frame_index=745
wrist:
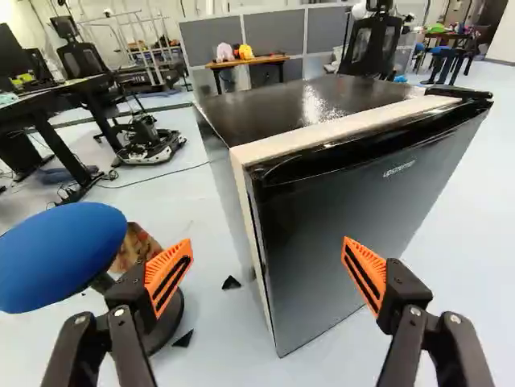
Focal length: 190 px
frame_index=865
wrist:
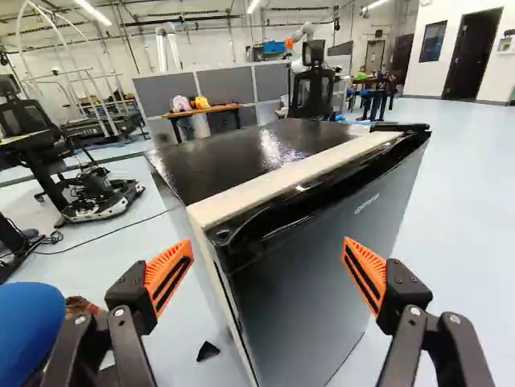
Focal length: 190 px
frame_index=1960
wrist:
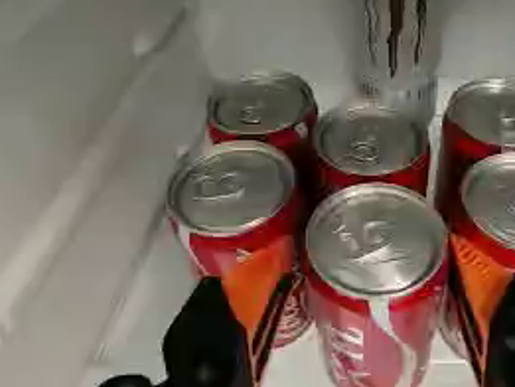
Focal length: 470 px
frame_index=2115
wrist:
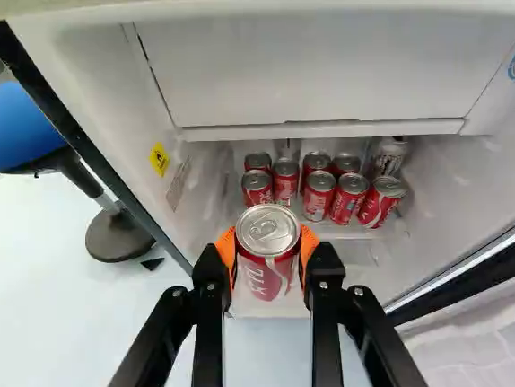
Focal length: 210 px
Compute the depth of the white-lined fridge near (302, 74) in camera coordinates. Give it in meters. approximately 0.20 m
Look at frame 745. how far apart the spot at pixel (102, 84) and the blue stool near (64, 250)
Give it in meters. approximately 1.75 m
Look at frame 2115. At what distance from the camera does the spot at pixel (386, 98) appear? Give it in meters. approximately 0.22 m
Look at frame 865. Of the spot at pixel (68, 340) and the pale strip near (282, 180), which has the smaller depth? the spot at pixel (68, 340)
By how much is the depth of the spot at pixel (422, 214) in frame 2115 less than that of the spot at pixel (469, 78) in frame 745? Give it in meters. 3.09 m
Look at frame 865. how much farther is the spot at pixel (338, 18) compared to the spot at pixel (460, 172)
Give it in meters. approximately 4.34 m
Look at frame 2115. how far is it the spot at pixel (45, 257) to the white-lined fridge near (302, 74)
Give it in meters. approximately 1.16 m
